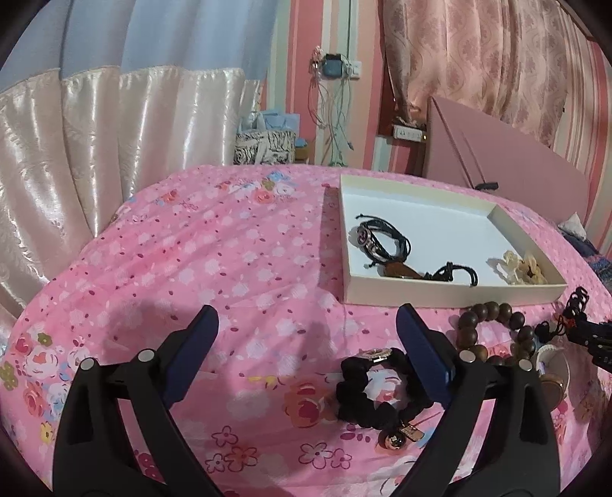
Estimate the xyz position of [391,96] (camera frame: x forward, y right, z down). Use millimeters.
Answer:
(907, 408, -700)

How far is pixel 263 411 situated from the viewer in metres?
0.12

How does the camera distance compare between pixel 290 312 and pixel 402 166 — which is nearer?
pixel 290 312

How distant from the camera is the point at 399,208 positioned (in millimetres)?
354

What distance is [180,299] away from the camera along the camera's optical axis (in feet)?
0.58

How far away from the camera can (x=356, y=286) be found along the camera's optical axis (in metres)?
0.18

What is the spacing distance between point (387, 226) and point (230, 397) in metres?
0.25

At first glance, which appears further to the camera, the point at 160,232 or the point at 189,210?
the point at 189,210

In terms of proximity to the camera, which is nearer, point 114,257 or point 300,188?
point 114,257

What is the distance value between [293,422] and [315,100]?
115.0 cm

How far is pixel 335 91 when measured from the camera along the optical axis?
3.033ft

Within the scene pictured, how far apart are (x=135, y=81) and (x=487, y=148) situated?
142.5 cm

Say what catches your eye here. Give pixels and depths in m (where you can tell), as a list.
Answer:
- bed [214, 245]: 0.242 m
- black scrunchie bracelet [377, 394]

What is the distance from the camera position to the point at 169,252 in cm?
21.5

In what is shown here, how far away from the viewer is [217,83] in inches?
17.75

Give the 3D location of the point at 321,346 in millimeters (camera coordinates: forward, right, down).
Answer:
(161, 12, 75)

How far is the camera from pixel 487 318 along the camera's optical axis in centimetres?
17.0

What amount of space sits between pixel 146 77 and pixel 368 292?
48.3 centimetres
